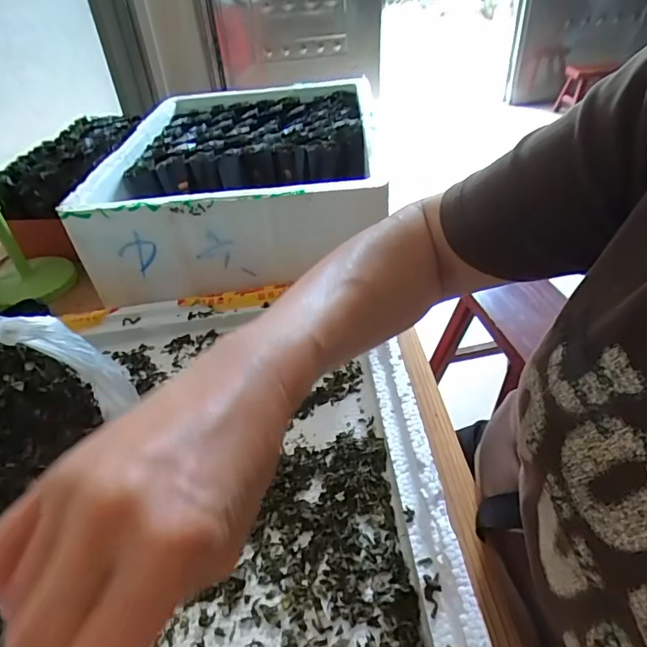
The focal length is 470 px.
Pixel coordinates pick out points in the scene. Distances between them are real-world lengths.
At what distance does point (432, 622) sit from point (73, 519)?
237 mm

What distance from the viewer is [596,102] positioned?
241 mm

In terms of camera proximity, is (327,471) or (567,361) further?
(327,471)

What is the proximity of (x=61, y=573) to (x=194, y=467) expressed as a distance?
46mm

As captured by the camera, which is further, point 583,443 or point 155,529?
point 583,443

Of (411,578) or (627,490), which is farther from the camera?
(411,578)

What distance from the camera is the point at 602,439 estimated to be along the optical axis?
0.219m

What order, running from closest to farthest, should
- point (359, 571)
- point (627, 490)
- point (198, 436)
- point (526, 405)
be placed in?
point (198, 436) → point (627, 490) → point (526, 405) → point (359, 571)

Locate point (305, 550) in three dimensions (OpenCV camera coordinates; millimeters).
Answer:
(-13, 166, 343)

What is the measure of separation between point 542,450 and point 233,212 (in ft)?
1.231

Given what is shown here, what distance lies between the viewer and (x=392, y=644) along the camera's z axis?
11.41 inches

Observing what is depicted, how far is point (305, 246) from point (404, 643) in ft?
1.275

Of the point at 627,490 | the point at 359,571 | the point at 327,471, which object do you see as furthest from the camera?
the point at 327,471

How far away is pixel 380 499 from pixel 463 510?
0.238 ft

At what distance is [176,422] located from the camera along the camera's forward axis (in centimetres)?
17.4

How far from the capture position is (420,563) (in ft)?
1.021

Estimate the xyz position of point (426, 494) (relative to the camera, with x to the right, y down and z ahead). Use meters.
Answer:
(0.074, 0.123, 0.336)

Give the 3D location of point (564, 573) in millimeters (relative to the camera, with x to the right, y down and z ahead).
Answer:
(125, 130, 244)

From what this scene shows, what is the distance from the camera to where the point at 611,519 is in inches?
8.43

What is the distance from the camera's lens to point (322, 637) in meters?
0.302

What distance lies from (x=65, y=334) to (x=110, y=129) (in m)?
0.581

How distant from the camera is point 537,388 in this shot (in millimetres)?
253

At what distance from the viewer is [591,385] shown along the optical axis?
0.735 ft
